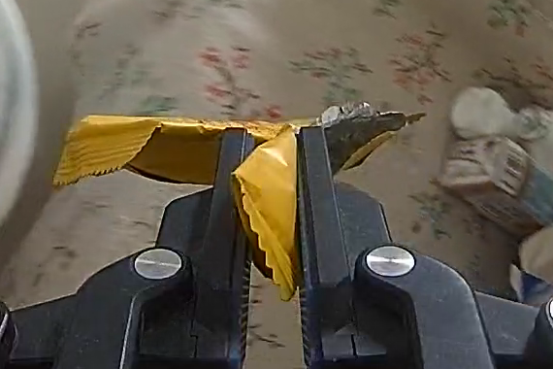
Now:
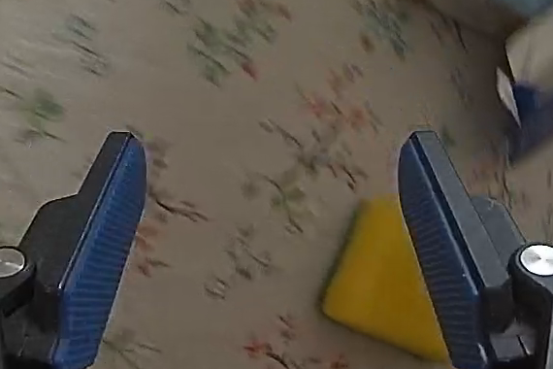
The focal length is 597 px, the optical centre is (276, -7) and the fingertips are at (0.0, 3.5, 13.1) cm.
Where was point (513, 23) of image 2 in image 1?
[531, 227]
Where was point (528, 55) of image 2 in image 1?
[536, 252]
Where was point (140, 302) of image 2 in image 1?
out of view
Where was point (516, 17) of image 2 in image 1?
[534, 223]
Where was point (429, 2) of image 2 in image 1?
[467, 199]
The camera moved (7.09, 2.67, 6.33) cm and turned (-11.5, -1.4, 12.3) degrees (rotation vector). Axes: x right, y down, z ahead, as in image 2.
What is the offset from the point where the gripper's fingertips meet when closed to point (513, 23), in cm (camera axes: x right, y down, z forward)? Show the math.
Same point in image 1: (531, 227)
Lens distortion: too large to triangulate
Depth by eye ≈ 31.2 cm
Right of the camera ≈ 13.1 cm
Down from the camera ≈ 1.7 cm
Offset = (right, down, depth) − fingertips = (13.1, 1.7, 31.2) − (0.0, 3.5, 13.1) = (13.1, -1.8, 18.1) cm
Between the fingers? no
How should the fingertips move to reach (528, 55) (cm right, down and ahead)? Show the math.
Same point in image 1: (536, 252)
Lens distortion: too large to triangulate
Depth by eye ≈ 29.0 cm
Right of the camera ≈ 13.1 cm
Down from the camera ≈ 3.2 cm
Offset = (right, down, depth) − fingertips = (13.1, 3.2, 29.0) − (0.0, 3.5, 13.1) = (13.1, -0.3, 15.9) cm
Between the fingers? no
